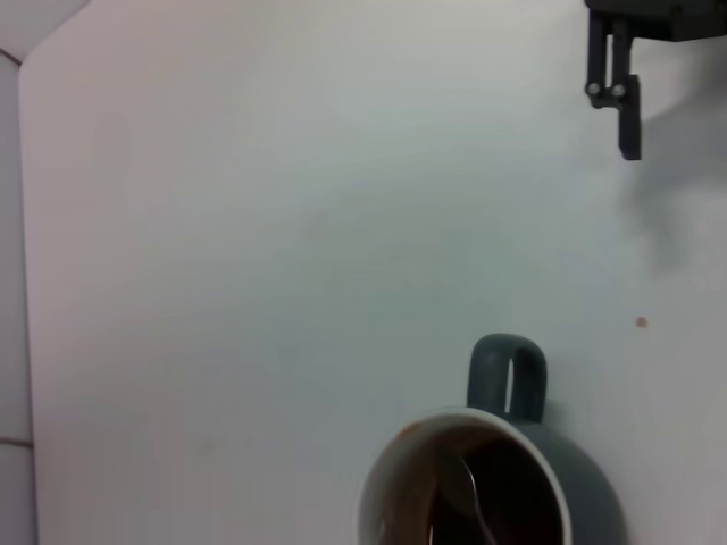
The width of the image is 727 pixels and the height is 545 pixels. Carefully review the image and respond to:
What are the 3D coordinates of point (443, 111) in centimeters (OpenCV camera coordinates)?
(5.1, -9.6, 40.5)

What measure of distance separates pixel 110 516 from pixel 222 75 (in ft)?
1.017

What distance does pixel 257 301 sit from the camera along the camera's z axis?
0.424m

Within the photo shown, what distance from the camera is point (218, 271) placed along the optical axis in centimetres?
44.7

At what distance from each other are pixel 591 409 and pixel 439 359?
0.077 meters

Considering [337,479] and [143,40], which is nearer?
[337,479]

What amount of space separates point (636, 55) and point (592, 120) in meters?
0.041

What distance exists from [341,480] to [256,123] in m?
0.250

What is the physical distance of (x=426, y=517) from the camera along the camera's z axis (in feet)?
0.981

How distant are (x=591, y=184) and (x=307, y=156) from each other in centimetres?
18.0

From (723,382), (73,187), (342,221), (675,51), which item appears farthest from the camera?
(73,187)

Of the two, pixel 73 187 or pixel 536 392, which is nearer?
pixel 536 392

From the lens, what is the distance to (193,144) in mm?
500

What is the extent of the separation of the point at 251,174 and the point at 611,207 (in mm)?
233

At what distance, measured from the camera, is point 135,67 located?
56.5 centimetres

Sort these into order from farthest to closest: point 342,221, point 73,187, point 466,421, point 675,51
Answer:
1. point 73,187
2. point 342,221
3. point 675,51
4. point 466,421

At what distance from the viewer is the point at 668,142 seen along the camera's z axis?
1.100 feet

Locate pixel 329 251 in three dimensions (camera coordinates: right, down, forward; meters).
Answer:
(-0.015, -0.014, 0.410)

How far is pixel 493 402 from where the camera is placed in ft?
0.856

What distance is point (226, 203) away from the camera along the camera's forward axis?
464 millimetres

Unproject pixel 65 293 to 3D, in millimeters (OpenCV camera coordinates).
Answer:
(-213, 13, 513)

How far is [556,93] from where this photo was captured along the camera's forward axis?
374 millimetres

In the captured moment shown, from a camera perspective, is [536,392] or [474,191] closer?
[536,392]
